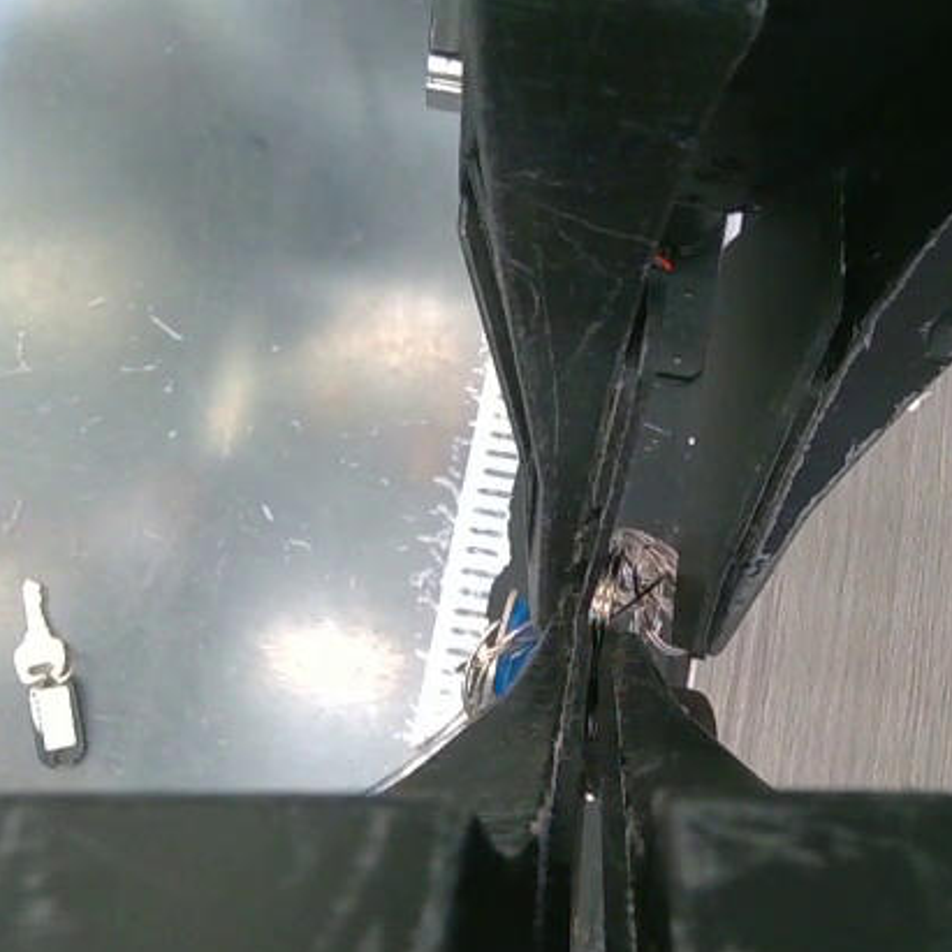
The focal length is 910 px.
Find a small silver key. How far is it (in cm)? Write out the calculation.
Pixel: (54, 700)
Edge pixels: (51, 683), (64, 765)
Size in pixels = √((64 − 51)² + (765 − 683)²) = 83 px
True size ≈ 4.3 cm
Distance from the camera = focal length × true size ÷ size in pixels = 910 × 4.3 ÷ 83 = 47.1 cm
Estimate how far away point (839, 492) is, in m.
0.506
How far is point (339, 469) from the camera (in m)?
0.492
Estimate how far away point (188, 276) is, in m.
0.505
